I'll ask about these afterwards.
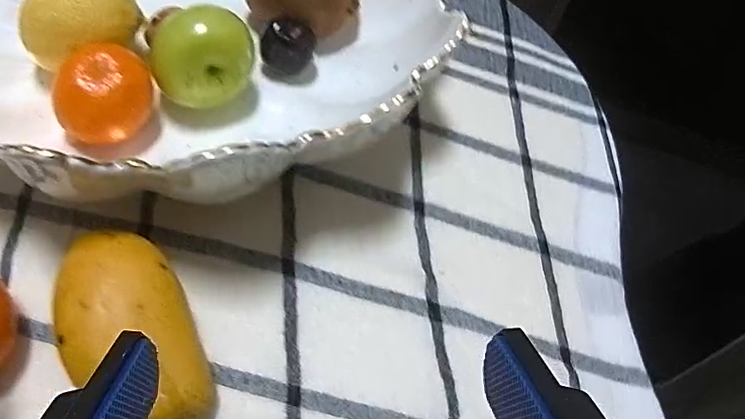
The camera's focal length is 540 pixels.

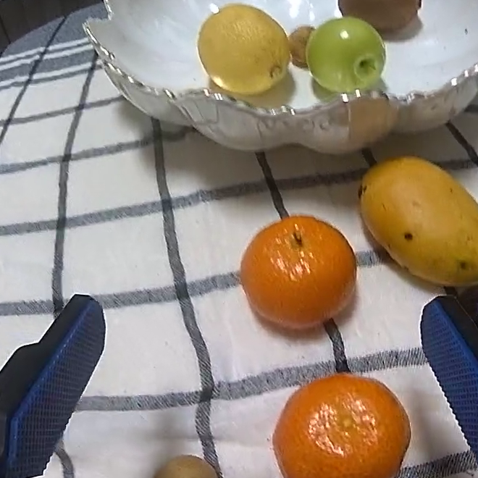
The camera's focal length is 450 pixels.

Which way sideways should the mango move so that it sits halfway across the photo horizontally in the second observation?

left

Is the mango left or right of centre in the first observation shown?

left

